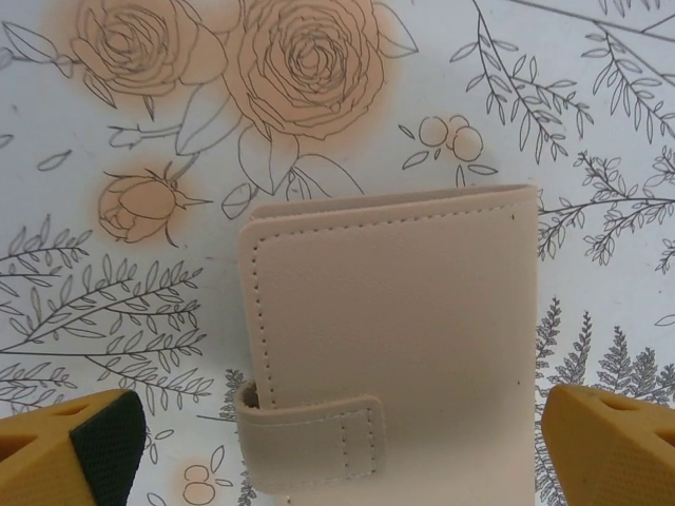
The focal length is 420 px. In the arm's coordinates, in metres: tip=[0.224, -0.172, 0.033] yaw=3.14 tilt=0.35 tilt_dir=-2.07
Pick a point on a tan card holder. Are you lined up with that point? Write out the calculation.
Tan card holder: at (392, 303)
Where the gripper would land: (341, 407)
Error right in the picture ≈ 0.012 m
Error up in the picture ≈ 0.025 m
Picture right, in the arm's axes = (cos(yaw), sin(yaw)) = (cos(3.14), sin(3.14)) = (-1.000, 0.002)
Picture up, in the arm's axes = (-sin(yaw), cos(yaw)) = (-0.002, -1.000)
Move = error right × picture right + error up × picture up = 0.012 × (-1.000, 0.002) + 0.025 × (-0.002, -1.000) = (-0.012, -0.025) m
Goal = tip + move = (0.224, -0.172) + (-0.012, -0.025) = (0.212, -0.197) m
Length of the move = √((-0.012)² + (-0.025)²) = 0.028 m
Lined up (within 0.02 m)? 0.028 ≥ 0.02, so no
